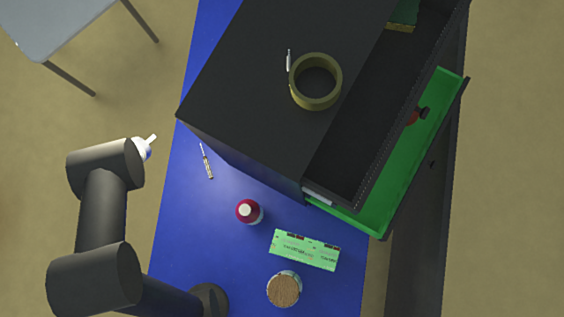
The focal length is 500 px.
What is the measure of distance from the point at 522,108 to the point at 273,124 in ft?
5.48

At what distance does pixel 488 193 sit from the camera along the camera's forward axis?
2.11 m

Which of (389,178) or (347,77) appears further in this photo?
(389,178)

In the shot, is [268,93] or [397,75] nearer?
[268,93]

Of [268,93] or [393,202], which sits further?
[393,202]

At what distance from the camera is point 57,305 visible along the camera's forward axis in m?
0.73

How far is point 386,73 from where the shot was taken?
3.307 feet

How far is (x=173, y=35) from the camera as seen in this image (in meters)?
2.34

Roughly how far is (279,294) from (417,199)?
2.131 feet

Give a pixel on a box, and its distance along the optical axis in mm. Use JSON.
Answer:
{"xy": [305, 250], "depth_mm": 1197}

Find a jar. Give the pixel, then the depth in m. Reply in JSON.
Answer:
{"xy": [285, 289], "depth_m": 1.240}

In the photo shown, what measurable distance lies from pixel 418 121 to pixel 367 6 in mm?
483

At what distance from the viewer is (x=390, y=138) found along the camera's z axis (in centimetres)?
90.3

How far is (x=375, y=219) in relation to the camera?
1283 millimetres

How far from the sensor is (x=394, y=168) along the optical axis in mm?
1302

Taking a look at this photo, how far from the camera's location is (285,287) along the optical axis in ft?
4.07

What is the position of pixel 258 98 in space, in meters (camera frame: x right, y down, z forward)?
(-0.042, -0.110, 0.907)

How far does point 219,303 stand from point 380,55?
78.6 centimetres

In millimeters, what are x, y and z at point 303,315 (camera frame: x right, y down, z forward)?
(60, 433, 1370)
